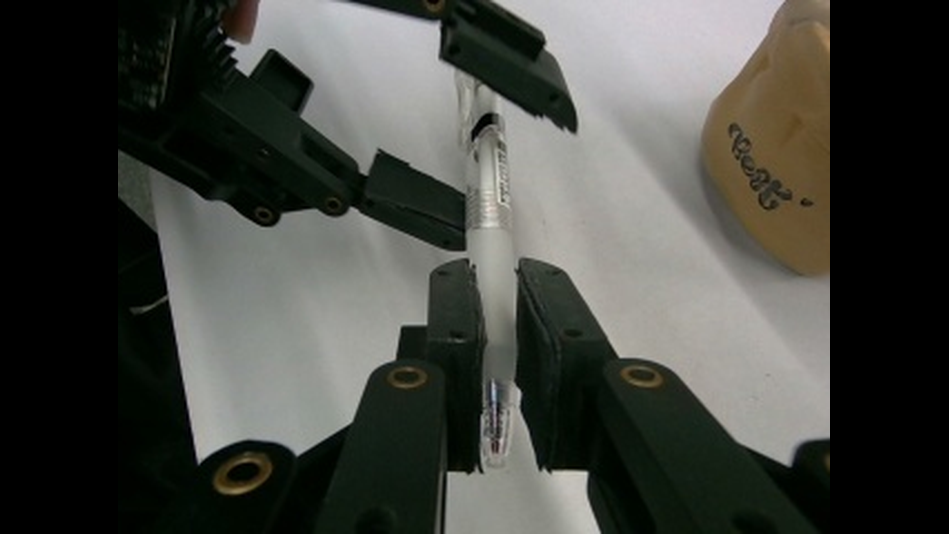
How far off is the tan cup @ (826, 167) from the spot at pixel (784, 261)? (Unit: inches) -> 1.9
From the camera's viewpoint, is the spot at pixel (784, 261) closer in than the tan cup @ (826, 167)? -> No
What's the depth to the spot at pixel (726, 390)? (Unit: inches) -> 6.7
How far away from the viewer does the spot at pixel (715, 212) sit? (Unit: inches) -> 7.6
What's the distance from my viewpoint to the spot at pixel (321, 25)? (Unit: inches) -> 10.7
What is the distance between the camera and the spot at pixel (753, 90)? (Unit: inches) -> 6.1
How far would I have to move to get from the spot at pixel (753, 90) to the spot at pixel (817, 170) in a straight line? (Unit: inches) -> 1.3
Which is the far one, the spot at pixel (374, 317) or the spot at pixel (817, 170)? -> spot at pixel (374, 317)
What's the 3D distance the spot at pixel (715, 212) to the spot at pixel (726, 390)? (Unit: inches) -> 2.7
